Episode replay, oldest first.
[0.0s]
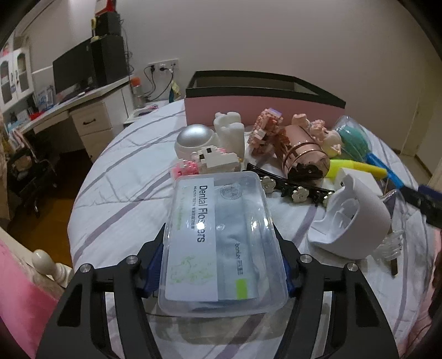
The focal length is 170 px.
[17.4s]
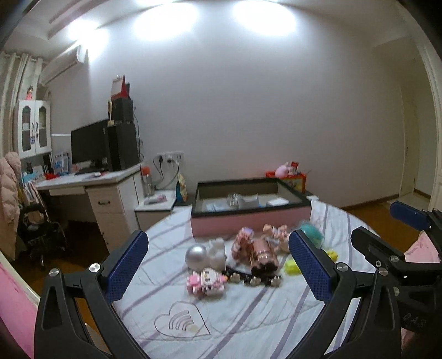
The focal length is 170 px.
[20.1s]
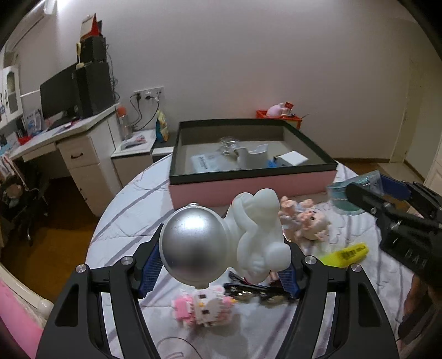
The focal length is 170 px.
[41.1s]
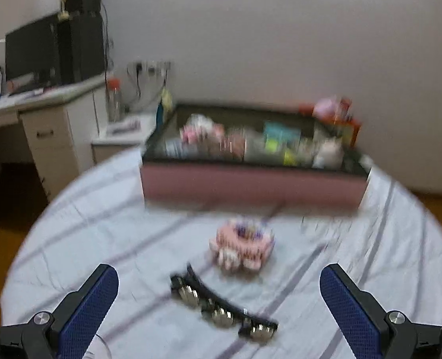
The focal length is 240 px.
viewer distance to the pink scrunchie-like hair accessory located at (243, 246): 8.0 inches
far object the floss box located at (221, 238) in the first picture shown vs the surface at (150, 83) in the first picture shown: the surface at (150, 83) in the first picture shown
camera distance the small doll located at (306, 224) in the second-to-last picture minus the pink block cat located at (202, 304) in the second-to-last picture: 2.7 inches
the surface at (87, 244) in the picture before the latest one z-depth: 35.4 inches
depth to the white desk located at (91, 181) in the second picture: 37.3 inches
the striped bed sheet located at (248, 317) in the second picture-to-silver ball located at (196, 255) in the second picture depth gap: 3.5 inches
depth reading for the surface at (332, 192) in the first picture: 5.0 inches
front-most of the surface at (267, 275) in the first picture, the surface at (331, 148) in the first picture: the surface at (267, 275) in the first picture
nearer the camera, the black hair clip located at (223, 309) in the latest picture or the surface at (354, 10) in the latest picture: the black hair clip located at (223, 309) in the latest picture
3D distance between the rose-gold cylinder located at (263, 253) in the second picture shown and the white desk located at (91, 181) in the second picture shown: 46.6 inches
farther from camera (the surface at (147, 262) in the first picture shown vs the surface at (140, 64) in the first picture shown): the surface at (140, 64) in the first picture shown
